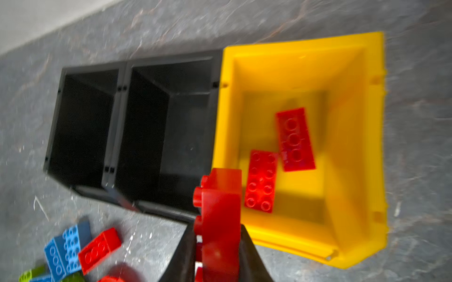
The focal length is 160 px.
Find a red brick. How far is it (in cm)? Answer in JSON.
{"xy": [220, 195], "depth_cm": 7.1}
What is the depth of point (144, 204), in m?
0.195
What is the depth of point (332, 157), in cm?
16.4
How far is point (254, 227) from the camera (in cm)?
15.6
